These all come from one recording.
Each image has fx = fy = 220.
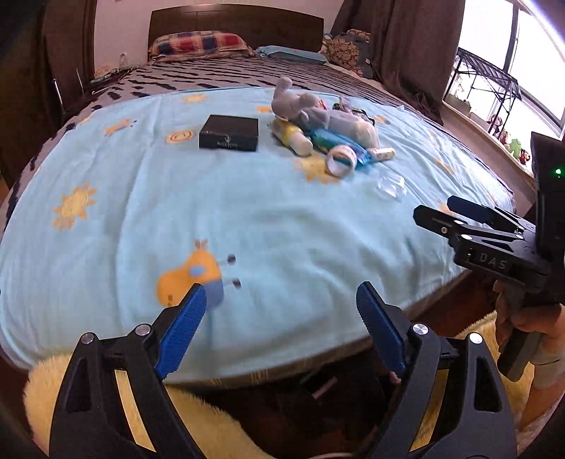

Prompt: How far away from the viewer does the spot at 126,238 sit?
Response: 140 millimetres

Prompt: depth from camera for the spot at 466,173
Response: 348 millimetres

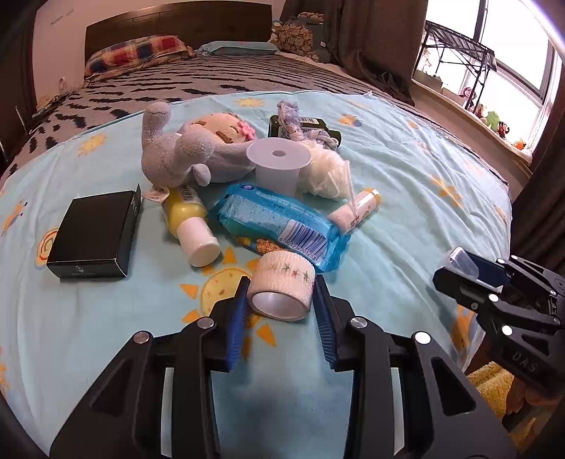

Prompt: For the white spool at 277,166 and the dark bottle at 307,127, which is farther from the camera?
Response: the dark bottle

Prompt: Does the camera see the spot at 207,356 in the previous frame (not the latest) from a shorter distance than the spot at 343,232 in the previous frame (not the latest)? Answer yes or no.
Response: yes

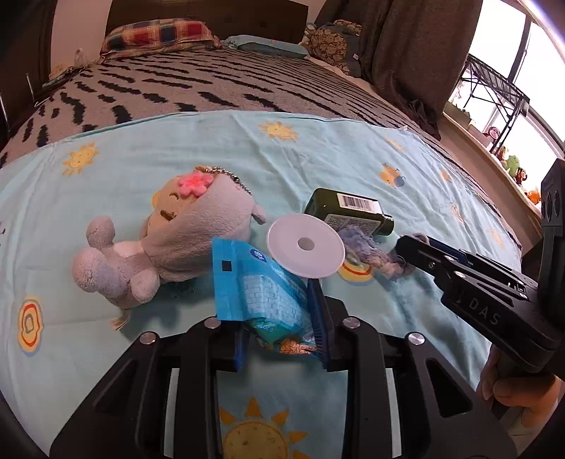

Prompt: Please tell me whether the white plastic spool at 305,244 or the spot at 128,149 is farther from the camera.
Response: the spot at 128,149

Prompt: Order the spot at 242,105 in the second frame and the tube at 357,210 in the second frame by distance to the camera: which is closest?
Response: the tube at 357,210 in the second frame

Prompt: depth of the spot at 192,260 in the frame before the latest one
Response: 125 millimetres

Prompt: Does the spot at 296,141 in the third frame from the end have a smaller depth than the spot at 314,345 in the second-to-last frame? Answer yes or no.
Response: no

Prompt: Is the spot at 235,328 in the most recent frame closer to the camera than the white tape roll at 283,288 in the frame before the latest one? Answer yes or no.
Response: yes

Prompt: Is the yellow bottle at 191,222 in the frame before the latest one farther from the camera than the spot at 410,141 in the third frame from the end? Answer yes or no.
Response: no

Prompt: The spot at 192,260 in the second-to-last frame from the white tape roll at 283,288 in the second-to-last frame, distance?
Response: 63 millimetres

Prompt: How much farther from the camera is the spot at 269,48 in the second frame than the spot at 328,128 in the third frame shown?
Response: 800 millimetres

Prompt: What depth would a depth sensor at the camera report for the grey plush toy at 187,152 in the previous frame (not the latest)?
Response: 110 millimetres

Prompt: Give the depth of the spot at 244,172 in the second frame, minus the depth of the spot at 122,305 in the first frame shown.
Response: 61 millimetres

